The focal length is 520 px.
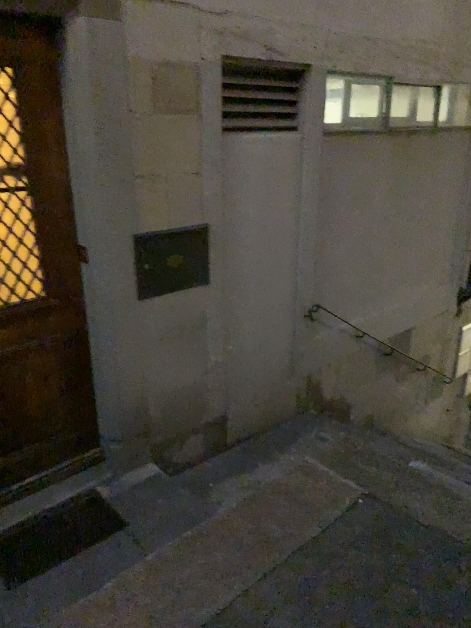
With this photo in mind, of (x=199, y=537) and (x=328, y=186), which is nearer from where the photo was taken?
(x=199, y=537)

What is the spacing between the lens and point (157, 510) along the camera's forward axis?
269cm

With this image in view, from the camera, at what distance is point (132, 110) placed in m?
2.44

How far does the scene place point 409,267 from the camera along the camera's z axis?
4613mm

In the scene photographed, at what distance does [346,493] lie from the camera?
6.78 ft

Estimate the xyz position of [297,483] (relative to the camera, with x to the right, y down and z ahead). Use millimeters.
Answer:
(254, 717, 2125)

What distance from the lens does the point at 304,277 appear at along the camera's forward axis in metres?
3.59

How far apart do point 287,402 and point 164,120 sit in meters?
2.20

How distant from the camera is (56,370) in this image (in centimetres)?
270

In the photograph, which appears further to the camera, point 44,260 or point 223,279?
point 223,279

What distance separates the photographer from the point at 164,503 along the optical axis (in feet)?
9.02

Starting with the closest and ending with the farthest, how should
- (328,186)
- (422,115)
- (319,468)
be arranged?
(319,468), (328,186), (422,115)

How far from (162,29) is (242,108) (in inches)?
26.5

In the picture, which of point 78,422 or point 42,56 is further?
point 78,422

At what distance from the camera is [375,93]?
12.5 feet

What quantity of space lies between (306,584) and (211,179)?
203 cm

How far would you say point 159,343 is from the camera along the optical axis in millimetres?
2922

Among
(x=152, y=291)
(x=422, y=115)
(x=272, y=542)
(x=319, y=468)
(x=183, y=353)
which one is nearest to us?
(x=272, y=542)

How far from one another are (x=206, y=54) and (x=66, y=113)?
2.58 ft

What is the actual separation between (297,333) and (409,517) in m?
1.86

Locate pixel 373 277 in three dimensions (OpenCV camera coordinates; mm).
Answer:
(1124, -243, 4242)

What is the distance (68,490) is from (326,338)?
211 centimetres

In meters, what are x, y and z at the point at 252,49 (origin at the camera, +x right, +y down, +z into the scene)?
(0.10, -1.39, 2.82)
